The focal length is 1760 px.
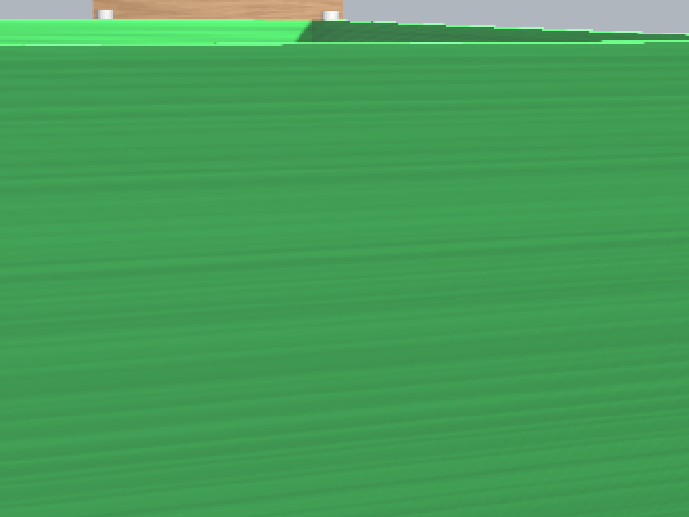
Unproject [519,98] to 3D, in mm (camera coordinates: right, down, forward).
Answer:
(45, -41, 456)

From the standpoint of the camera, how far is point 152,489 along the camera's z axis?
430 mm

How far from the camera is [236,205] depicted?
42.9 cm

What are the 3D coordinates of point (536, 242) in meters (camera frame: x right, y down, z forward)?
(0.051, -0.004, 0.464)

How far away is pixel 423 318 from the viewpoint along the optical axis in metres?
0.45

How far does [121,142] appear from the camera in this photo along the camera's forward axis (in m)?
0.41

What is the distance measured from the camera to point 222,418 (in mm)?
435

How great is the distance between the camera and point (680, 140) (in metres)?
0.48

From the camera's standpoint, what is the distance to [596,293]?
474 mm

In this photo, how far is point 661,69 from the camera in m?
0.47

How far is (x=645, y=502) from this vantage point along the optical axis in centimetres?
49.0
